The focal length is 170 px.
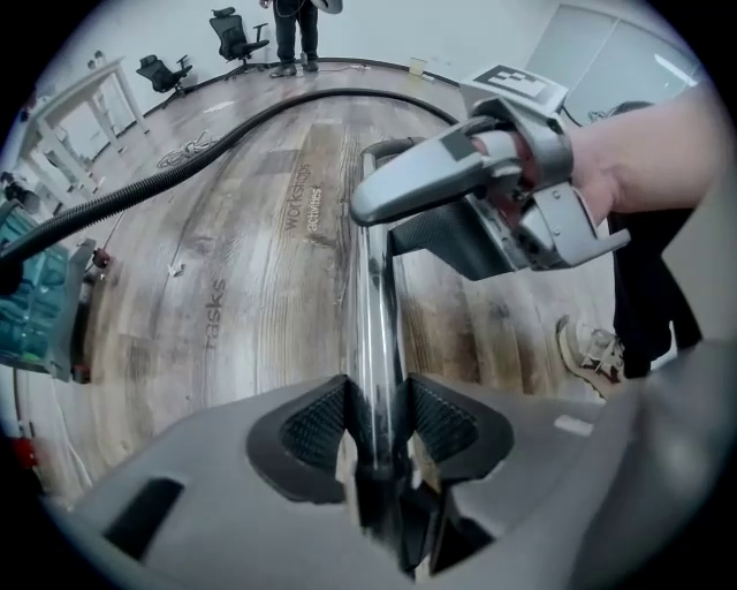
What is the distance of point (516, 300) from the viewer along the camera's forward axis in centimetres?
28.1

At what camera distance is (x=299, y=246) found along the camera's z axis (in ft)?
0.797

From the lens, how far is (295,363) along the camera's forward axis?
191 mm

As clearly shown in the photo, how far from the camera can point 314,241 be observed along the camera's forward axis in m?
0.250

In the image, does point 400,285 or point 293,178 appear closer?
point 400,285

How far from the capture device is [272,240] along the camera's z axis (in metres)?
0.239

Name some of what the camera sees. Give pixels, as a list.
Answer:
- tube [377,289]
- hose [232,135]

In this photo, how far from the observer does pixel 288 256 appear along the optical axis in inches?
9.24

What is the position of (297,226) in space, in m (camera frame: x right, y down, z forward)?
(-0.124, -0.111, 0.254)

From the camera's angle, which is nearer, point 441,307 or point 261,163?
point 441,307

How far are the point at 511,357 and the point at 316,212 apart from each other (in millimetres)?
408

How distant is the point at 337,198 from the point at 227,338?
28.0cm

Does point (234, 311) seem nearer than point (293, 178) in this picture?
Yes

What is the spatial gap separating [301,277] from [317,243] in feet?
0.191

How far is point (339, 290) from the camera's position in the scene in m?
0.231

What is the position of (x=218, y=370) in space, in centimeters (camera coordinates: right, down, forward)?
(-20.0, 9.5, 16.8)

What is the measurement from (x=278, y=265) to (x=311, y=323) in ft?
0.322

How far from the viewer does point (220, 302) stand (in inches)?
7.73
